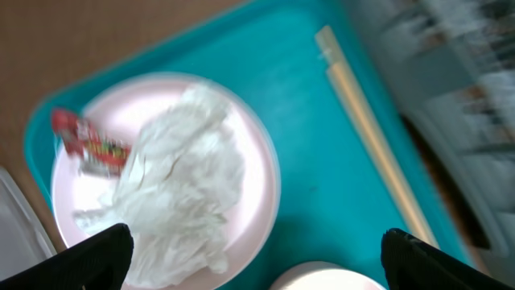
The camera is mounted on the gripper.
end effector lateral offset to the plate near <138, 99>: 11 centimeters left
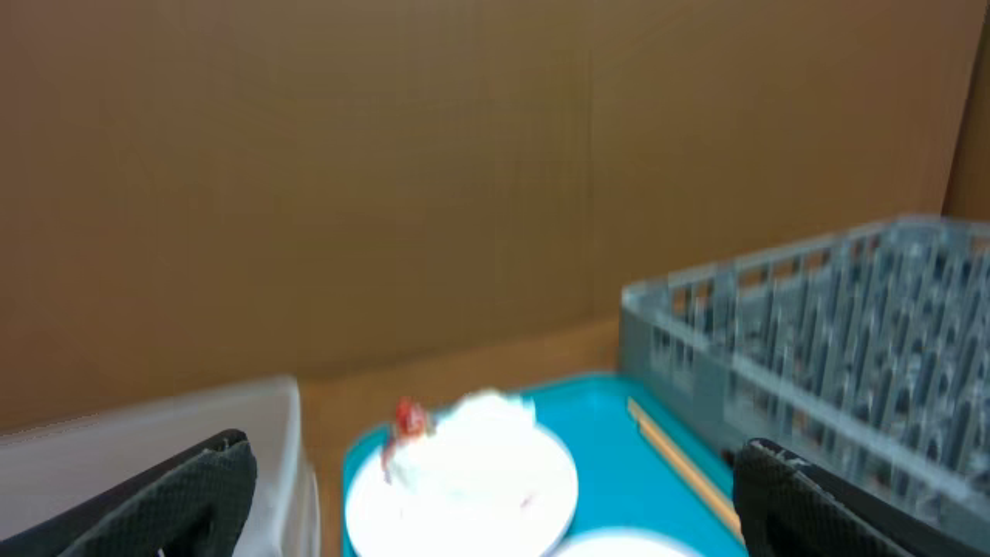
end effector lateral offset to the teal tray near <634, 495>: 11 centimeters right
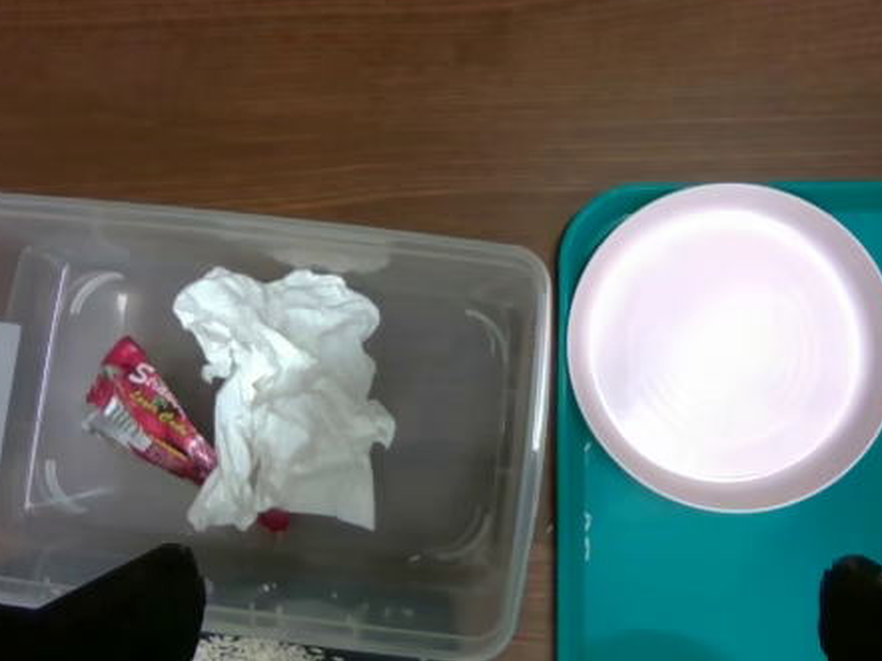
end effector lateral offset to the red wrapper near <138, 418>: 21 centimeters left
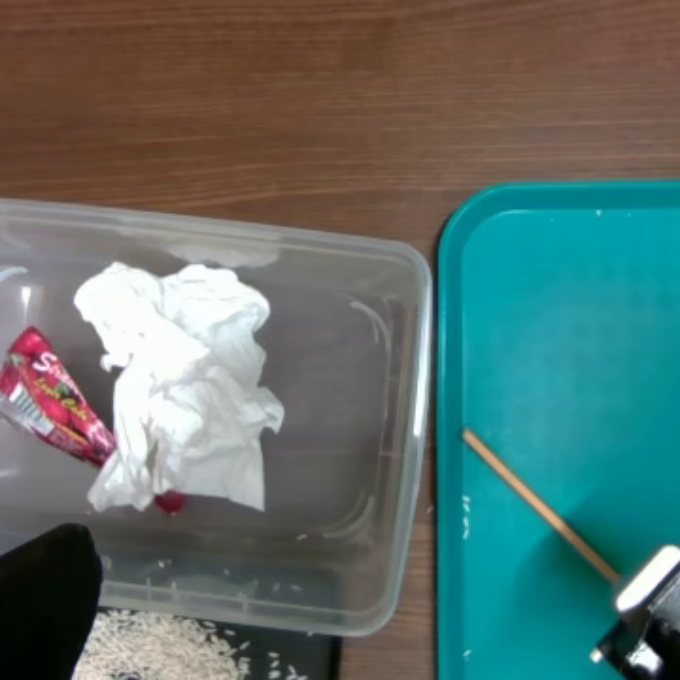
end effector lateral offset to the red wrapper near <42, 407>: 20 centimeters left
